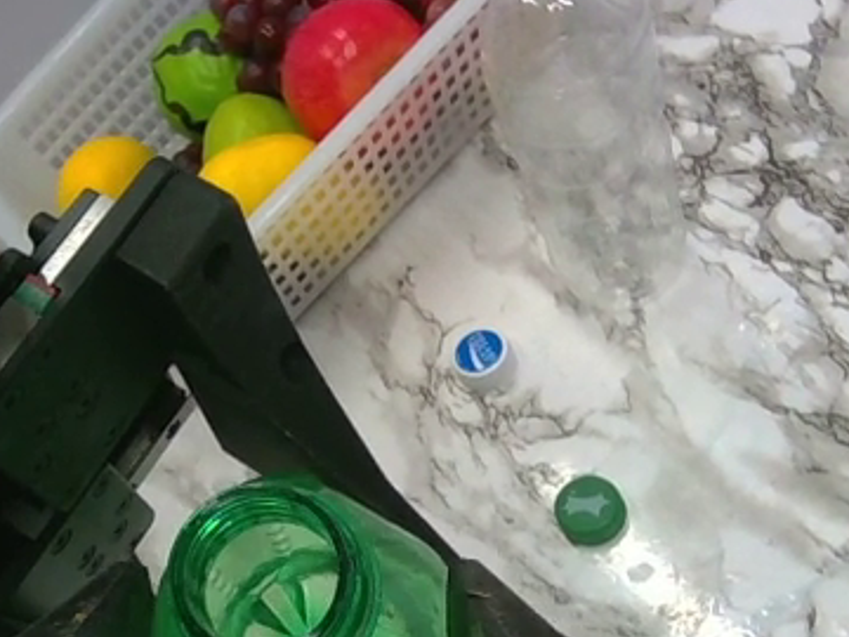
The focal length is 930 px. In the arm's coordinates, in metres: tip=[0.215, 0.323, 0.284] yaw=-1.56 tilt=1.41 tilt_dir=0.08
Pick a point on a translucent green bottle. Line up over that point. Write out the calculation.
Translucent green bottle: at (305, 607)
Where the gripper would land: (296, 580)
Gap right in the image ~ 0.006 m
Gap up in the image ~ -0.009 m
Image right, in the arm's axes = (cos(yaw), sin(yaw)) = (cos(-1.56), sin(-1.56)) = (0.011, -1.000)
Image up, in the arm's axes = (-sin(yaw), cos(yaw)) = (1.000, 0.011)
Move = gap right * image right + gap up * image up = 0.006 * (0.011, -1.000) + (-0.009) * (1.000, 0.011) = (-0.009, -0.006) m
Goal = tip + move = (0.215, 0.323) + (-0.009, -0.006) = (0.206, 0.317) m
Distance to move = sqrt((-0.009)**2 + (-0.006)**2) = 0.011 m
Lined up already (within 0.02 m)? 0.011 < 0.02, so yes
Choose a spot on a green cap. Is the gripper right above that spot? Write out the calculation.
Green cap: at (588, 510)
Where the gripper would land: (296, 580)
Gap right in the image ~ 0.015 m
Gap up in the image ~ 0.125 m
Image right, in the arm's axes = (cos(yaw), sin(yaw)) = (cos(-1.56), sin(-1.56)) = (0.011, -1.000)
Image up, in the arm's axes = (-sin(yaw), cos(yaw)) = (1.000, 0.011)
Move = gap right * image right + gap up * image up = 0.015 * (0.011, -1.000) + 0.125 * (1.000, 0.011) = (0.125, -0.014) m
Goal = tip + move = (0.215, 0.323) + (0.125, -0.014) = (0.340, 0.309) m
Distance to move = sqrt(0.125**2 + (-0.014)**2) = 0.126 m
Lined up (within 0.02 m)? 0.126 >= 0.02, so no
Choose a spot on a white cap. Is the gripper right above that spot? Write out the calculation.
White cap: at (482, 352)
Where the gripper would land: (296, 580)
Gap right in the image ~ -0.022 m (measured in the arm's xy plane; from this camera angle, the point appears right of the landing spot)
Gap up in the image ~ 0.219 m
Image right, in the arm's axes = (cos(yaw), sin(yaw)) = (cos(-1.56), sin(-1.56)) = (0.011, -1.000)
Image up, in the arm's axes = (-sin(yaw), cos(yaw)) = (1.000, 0.011)
Move = gap right * image right + gap up * image up = -0.022 * (0.011, -1.000) + 0.219 * (1.000, 0.011) = (0.219, 0.024) m
Goal = tip + move = (0.215, 0.323) + (0.219, 0.024) = (0.434, 0.347) m
Distance to move = sqrt(0.219**2 + 0.024**2) = 0.220 m
Lined up (within 0.02 m)? 0.220 >= 0.02, so no
